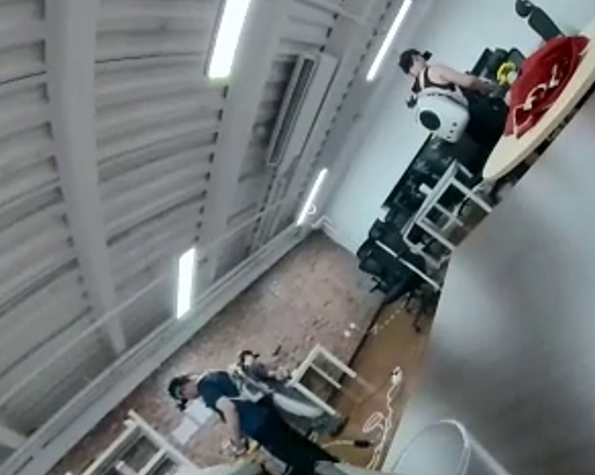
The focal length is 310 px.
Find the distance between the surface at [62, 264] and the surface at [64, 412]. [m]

2.00

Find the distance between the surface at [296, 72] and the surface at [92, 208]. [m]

2.91

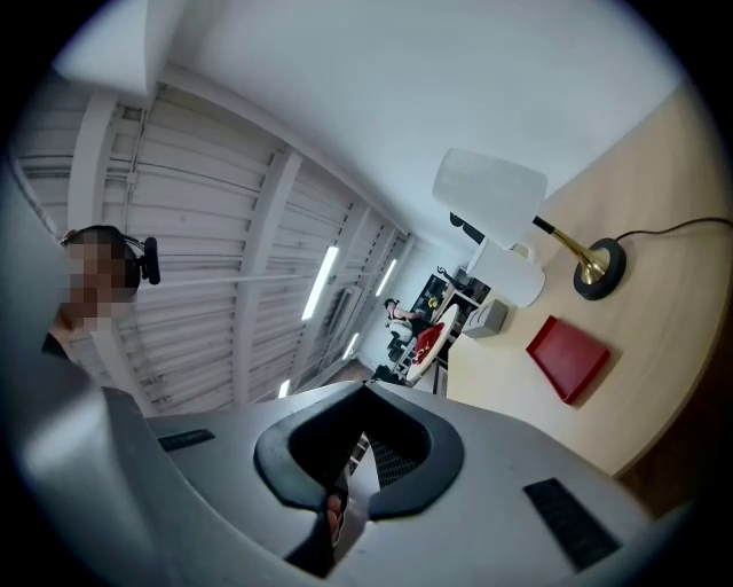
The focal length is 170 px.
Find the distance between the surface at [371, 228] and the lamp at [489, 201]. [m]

4.42

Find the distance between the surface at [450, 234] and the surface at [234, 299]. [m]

3.67

